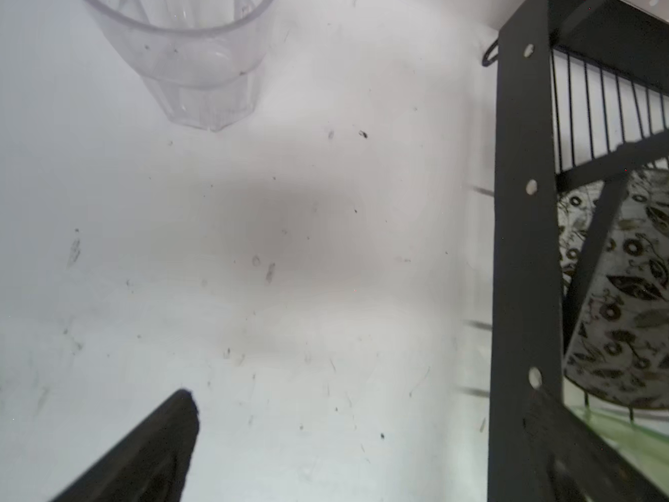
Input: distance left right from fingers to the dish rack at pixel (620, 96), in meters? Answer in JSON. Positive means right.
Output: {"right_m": 0.241}
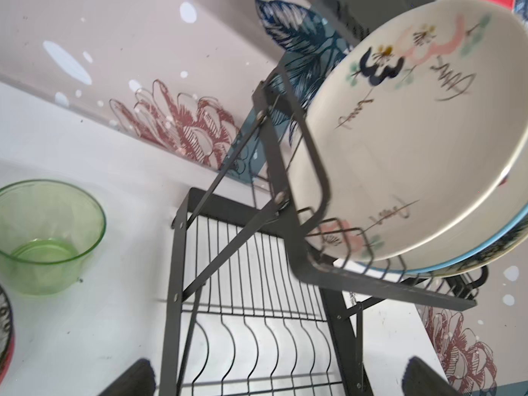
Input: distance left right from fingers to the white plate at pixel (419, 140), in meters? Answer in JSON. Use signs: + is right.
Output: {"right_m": 0.108}
